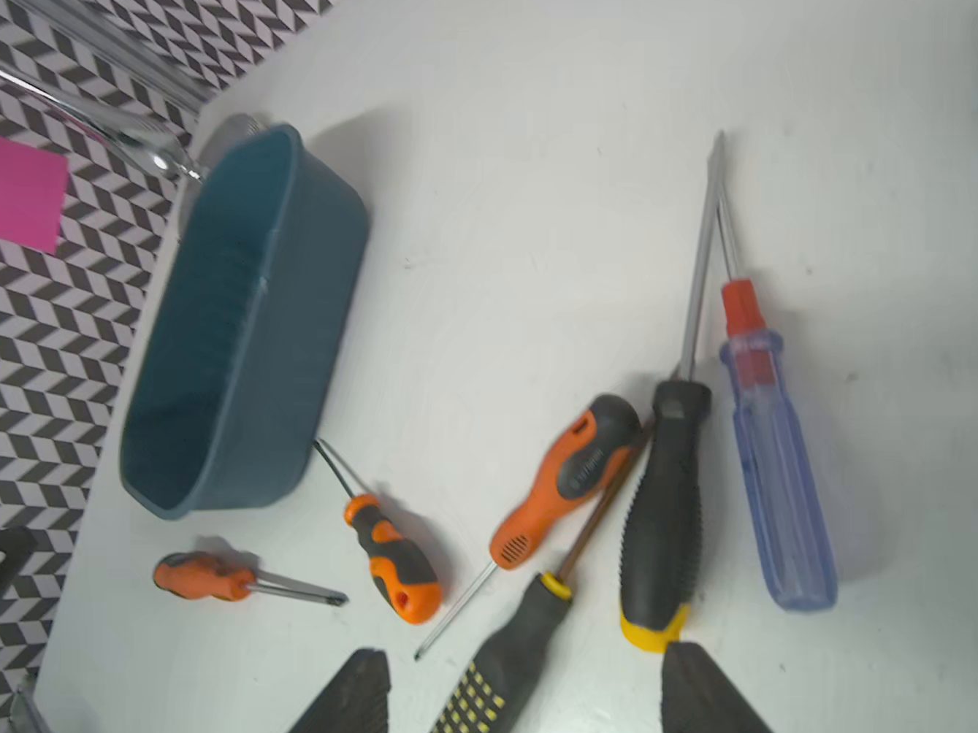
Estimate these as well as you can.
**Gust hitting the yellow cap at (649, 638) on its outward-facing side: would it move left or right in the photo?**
left

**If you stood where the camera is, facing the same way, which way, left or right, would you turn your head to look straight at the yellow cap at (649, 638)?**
right

